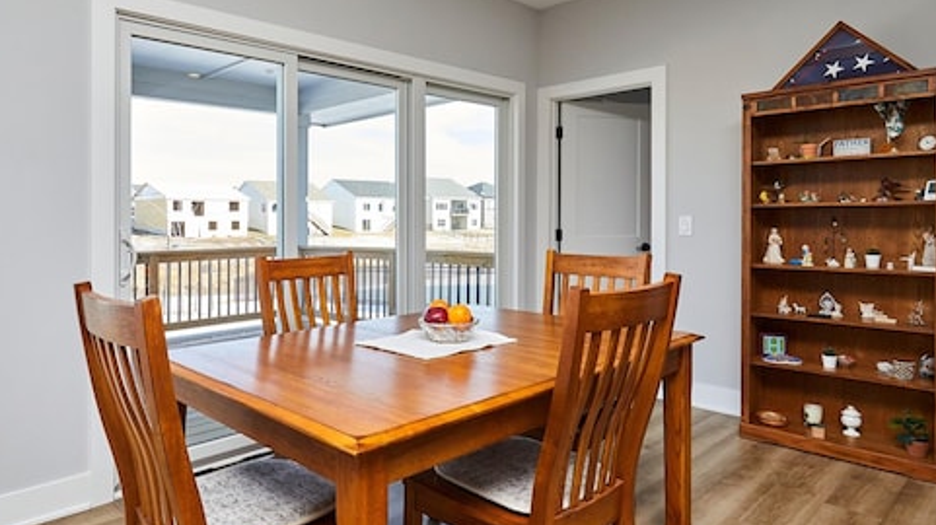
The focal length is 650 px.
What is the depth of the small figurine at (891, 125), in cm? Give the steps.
Endpoints: (892, 101), (892, 144)
Actual span ≈ 20.0 cm
Span in the image = 144 - 101 = 43 px
Distance from the camera = focal length * actual span / span in the image = 650 * 20.0 / 43 = 302.3 cm
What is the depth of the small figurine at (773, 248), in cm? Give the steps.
Endpoints: (774, 227), (774, 265)
Actual span ≈ 20.3 cm
Span in the image = 265 - 227 = 38 px
Distance from the camera = focal length * actual span / span in the image = 650 * 20.3 / 38 = 347.2 cm
